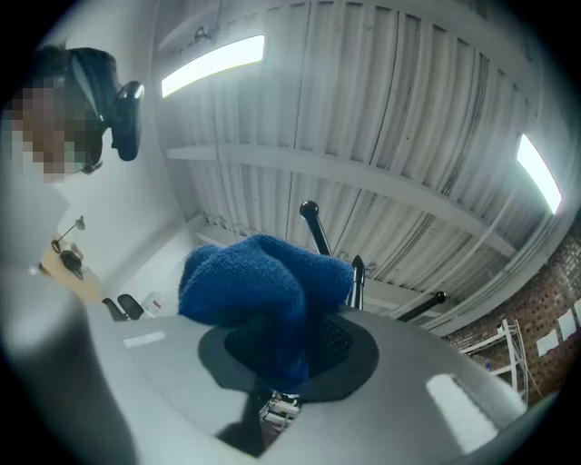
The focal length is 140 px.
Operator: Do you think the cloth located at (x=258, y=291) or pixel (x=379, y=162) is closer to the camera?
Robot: cloth located at (x=258, y=291)
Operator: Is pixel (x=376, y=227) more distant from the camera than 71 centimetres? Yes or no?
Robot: Yes.
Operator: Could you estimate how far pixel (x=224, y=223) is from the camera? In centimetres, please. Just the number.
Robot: 254.8
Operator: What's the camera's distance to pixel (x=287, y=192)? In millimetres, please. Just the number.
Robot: 1646
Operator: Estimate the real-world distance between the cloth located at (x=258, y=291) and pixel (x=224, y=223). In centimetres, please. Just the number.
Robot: 281.6
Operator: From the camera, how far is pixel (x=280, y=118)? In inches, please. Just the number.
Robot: 44.6
